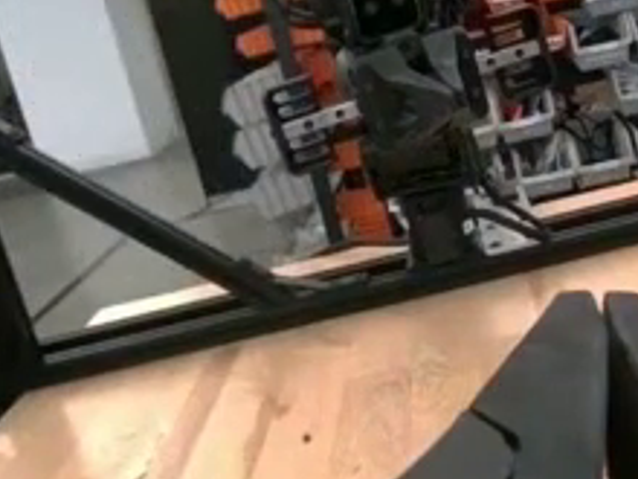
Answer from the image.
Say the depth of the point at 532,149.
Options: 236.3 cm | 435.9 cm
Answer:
236.3 cm
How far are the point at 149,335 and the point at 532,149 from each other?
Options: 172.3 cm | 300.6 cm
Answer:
172.3 cm
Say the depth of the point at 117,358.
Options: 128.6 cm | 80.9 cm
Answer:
80.9 cm
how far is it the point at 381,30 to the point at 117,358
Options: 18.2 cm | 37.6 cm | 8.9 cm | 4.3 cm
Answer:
37.6 cm
